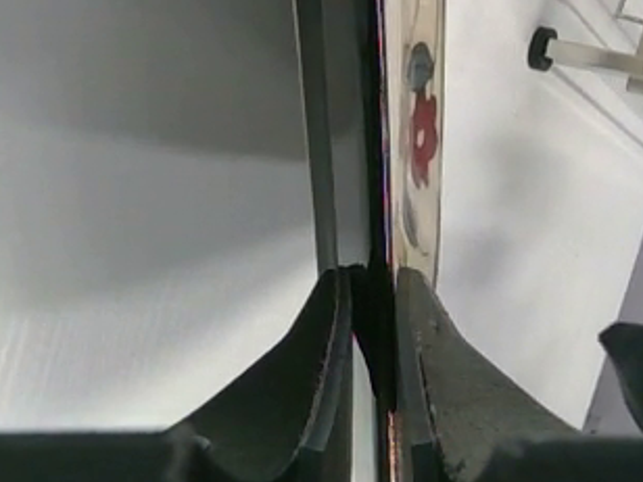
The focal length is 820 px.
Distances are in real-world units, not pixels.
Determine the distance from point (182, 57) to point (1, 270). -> approx 7.1 cm
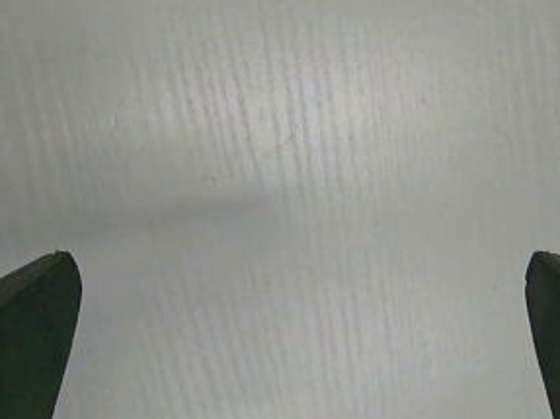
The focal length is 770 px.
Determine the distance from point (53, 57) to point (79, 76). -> approx 0.9 cm
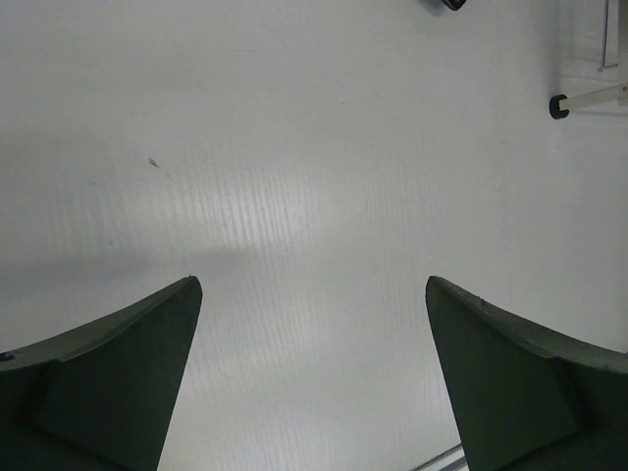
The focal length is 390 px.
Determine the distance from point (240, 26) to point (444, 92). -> approx 17.0 cm
